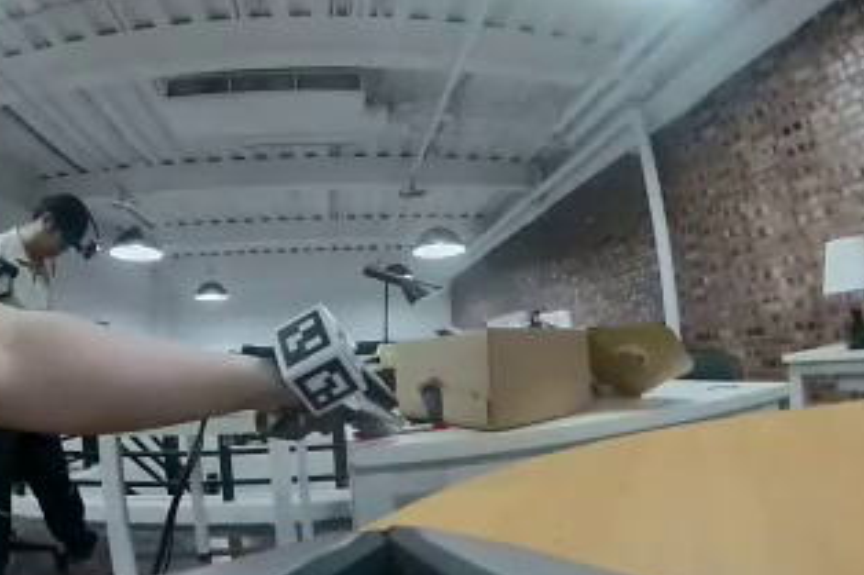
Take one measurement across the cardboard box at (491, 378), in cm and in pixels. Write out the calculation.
Physical size ≈ 12.5 cm
Edge pixels: (491, 331), (491, 427)
Size in pixels = 427 - 331 = 96 px
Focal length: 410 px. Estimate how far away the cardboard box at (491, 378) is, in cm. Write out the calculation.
Depth = focal length × physical size / size in pixels = 410 × 12.5 / 96 = 53.4 cm
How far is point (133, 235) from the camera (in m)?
3.15
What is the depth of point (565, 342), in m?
0.60
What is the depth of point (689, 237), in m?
2.38
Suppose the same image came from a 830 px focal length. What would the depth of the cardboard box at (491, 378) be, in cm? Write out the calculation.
Depth = focal length × physical size / size in pixels = 830 × 12.5 / 96 = 108.1 cm
